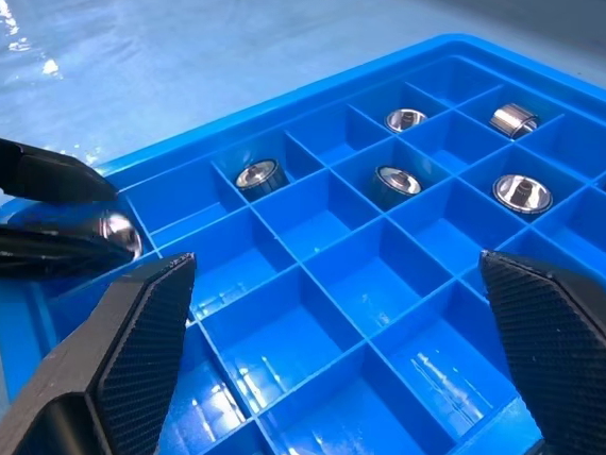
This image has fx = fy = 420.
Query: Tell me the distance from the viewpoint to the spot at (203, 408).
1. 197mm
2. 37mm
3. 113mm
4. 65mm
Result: 1.
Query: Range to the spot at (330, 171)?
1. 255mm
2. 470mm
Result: 1.
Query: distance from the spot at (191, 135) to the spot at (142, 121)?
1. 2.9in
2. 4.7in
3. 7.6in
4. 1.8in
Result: 3.
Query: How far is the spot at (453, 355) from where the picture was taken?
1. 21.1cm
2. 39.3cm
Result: 1.
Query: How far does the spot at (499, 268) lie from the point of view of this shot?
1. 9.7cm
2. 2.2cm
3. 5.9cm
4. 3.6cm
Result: 1.
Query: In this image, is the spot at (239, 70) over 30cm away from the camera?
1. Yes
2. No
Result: 1.
